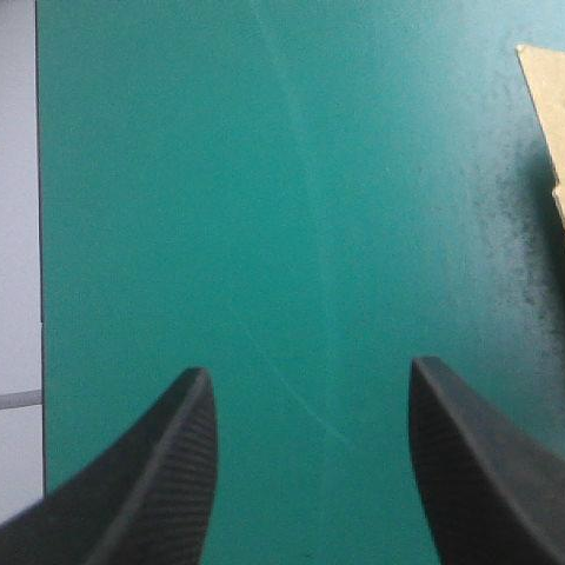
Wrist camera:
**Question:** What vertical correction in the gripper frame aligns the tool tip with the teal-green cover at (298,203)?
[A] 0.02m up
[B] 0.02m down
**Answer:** [B]

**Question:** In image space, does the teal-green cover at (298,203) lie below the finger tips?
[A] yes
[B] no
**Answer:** [B]

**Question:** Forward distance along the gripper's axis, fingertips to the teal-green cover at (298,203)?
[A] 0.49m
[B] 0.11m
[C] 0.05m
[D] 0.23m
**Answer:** [D]

